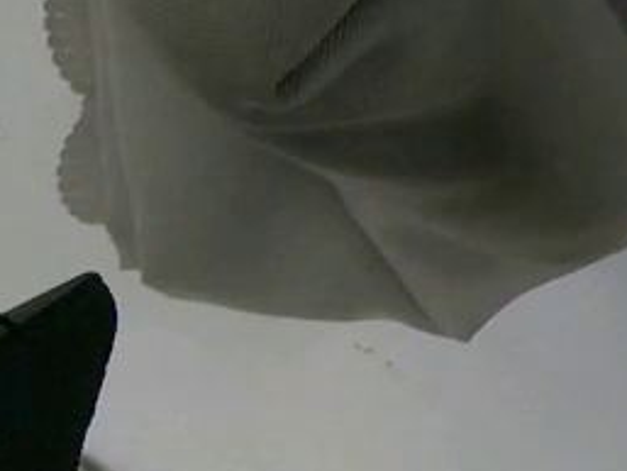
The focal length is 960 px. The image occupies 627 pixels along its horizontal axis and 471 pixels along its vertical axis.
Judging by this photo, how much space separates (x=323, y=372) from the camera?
247 mm

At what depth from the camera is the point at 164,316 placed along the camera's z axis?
248 mm

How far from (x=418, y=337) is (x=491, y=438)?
0.116ft

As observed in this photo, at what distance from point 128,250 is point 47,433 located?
3.40 inches

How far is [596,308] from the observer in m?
0.221

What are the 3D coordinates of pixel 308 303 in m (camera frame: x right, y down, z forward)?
(-0.001, 0.015, 0.217)

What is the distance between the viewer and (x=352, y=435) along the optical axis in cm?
25.5

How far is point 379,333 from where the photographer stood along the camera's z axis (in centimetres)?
23.7

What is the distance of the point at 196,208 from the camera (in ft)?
0.666

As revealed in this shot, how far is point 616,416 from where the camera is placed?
0.772 feet

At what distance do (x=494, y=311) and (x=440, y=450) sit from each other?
56mm

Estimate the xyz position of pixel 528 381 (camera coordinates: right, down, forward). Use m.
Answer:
(0.053, 0.036, 0.235)

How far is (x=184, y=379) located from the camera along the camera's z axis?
0.257m

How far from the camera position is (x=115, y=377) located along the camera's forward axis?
0.261 meters

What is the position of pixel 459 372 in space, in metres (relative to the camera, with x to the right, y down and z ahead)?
(0.037, 0.034, 0.238)
